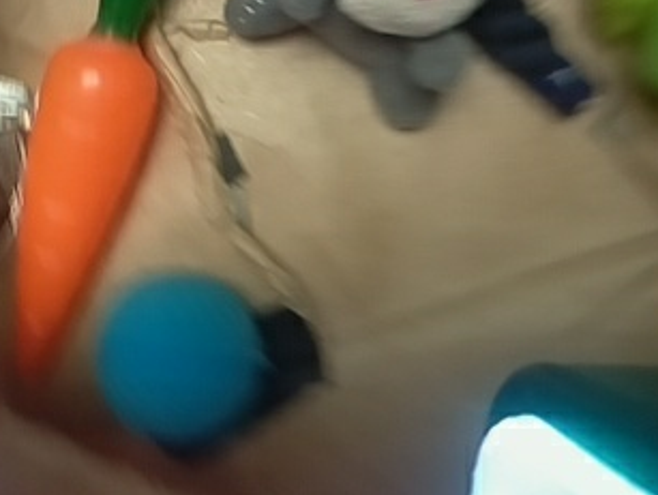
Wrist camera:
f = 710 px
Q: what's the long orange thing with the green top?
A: a toy carrot
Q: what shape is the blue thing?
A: round, like a ball
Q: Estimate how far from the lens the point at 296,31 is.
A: 6.5 inches
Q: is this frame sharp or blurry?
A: It's blurry, looks like motion blur or missed focus.
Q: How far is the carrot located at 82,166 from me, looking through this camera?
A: 6.0 inches
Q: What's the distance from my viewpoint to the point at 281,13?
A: 6.1 inches
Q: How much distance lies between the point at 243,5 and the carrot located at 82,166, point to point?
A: 2.0 inches
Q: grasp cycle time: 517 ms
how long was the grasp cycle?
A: The grasp cycle took 517 ms.
